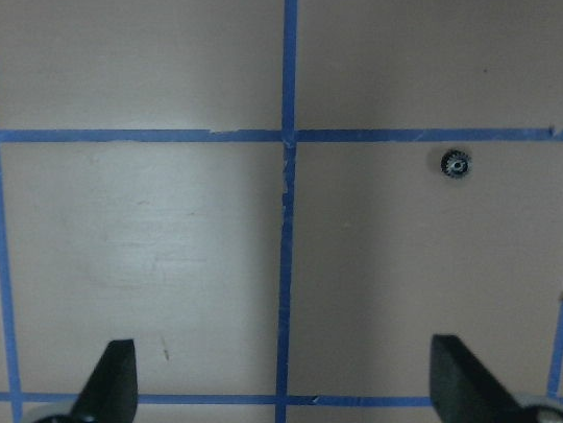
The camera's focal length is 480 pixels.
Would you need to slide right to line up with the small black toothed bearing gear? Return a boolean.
true

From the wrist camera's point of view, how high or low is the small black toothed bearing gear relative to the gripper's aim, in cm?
4.1 centimetres up

